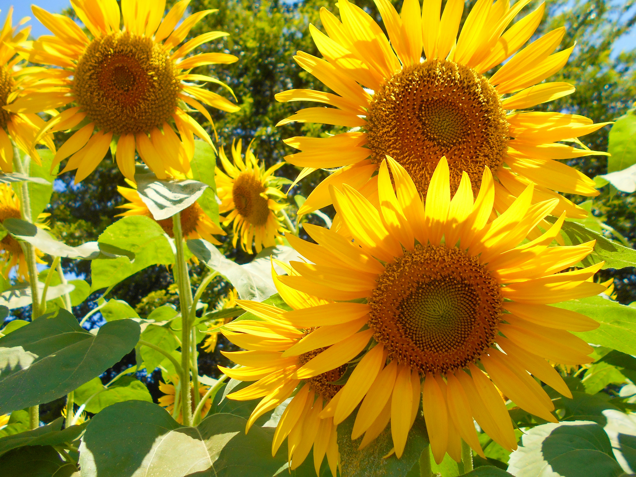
Give me the width of the sunflower head facing up located at [443, 308], please.
A: 153mm
B: 237mm
Answer: B
For the log: distance between the sunflower center disc located at [438, 123] and the sunflower head facing up located at [443, 308]?
A: 33mm
B: 171mm
C: 99mm
D: 57mm
Answer: B
Wider than 80mm? I mean the sunflower center disc located at [438, 123].
A: No
B: Yes
Answer: B
Is the sunflower head facing up located at [443, 308] farther from the camera than the large heart-shaped leaf located at [243, 274], or is it the other way around?
A: the sunflower head facing up
B: the large heart-shaped leaf
Answer: B
How far away from the viewer does the green stem located at [186, 318] sit?
A: 691mm
B: 335mm
Answer: A
